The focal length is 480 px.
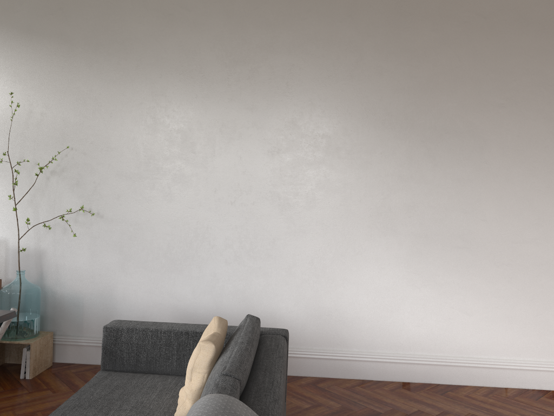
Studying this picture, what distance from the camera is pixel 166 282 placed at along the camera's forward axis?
4.27m

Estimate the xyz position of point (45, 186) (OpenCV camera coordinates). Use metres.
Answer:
(-2.07, -0.29, 4.29)

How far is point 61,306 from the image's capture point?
14.2 ft

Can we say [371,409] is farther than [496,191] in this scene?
No

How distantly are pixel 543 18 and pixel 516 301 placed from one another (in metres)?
2.42

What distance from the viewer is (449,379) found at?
4.17 m

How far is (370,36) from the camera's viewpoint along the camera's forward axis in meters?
4.14

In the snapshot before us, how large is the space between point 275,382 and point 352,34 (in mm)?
3071

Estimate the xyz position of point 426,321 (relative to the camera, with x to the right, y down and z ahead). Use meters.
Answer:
(1.30, 0.90, 4.18)

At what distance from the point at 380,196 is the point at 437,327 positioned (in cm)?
124

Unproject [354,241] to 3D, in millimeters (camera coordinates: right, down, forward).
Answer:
(674, 204, 4191)

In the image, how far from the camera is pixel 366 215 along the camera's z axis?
165 inches

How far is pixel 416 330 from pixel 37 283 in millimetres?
3404

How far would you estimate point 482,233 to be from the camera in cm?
414

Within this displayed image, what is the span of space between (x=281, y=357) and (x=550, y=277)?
9.04ft

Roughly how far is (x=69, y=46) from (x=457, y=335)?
4250 mm

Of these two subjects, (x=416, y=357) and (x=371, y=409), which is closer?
(x=371, y=409)

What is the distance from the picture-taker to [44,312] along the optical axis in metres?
4.33

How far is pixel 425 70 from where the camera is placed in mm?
4124

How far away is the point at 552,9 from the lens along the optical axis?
407 cm
